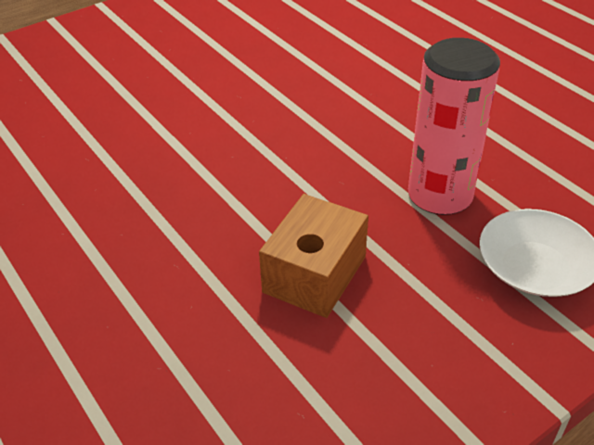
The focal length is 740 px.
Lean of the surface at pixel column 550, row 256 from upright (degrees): 90
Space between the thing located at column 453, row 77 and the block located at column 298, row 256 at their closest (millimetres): 68
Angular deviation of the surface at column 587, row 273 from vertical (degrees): 48
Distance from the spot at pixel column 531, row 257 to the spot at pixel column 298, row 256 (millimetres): 180
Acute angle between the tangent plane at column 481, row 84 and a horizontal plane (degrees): 90
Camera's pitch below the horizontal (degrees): 44
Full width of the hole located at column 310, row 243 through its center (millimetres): 19
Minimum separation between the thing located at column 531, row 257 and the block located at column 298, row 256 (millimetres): 82
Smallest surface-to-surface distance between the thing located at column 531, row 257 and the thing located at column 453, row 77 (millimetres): 32
